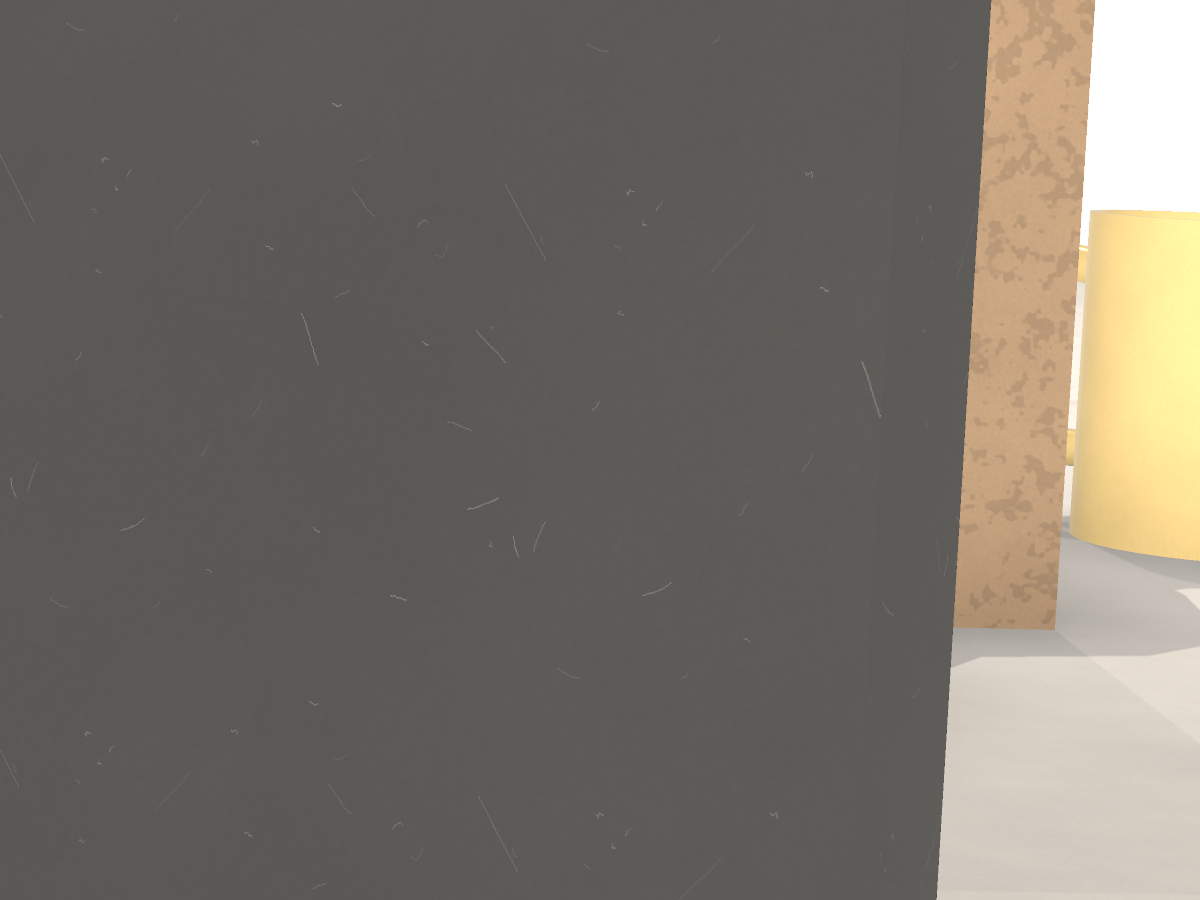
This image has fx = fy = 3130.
Please tell me the depth of pixel (998, 24) as seen from the camera. Answer in mm. Reply in plain English.
The z-distance from the camera to pixel (998, 24) is 645 mm.
Tell me: the mug at (1139, 385) or pixel (63, 488), which is nearer the camera? Reply in plain English.
Comparing how far the mug at (1139, 385) and pixel (63, 488) are from the camera, the nearer is pixel (63, 488).
what depth is pixel (1143, 430) at
Answer in mm. Reply in plain English.
The depth at pixel (1143, 430) is 783 mm.
Measure the mug at (1139, 385) to pixel (63, 488), straight line. Answer in mm. Reply in plain English.
Pixel (63, 488) lies at a distance from the mug at (1139, 385) of about 532 mm.
